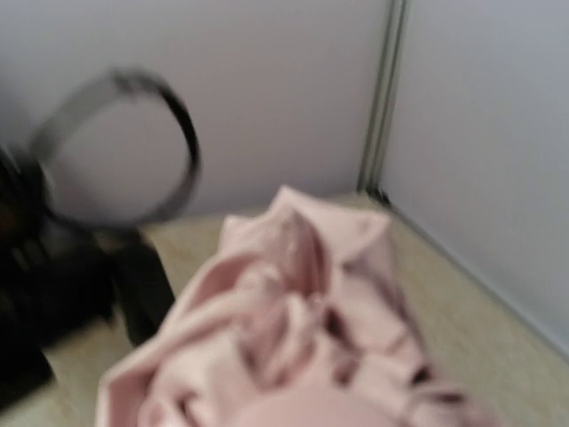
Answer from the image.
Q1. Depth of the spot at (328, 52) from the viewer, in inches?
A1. Around 30.4 inches.

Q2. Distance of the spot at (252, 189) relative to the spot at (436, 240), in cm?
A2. Around 34.7 centimetres.

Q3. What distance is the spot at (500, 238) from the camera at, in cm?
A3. Around 65.9 centimetres.

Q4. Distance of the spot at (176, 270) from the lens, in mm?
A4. Around 622 millimetres.

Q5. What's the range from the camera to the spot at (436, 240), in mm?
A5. Around 763 millimetres.

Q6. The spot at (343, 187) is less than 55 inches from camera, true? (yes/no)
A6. Yes.

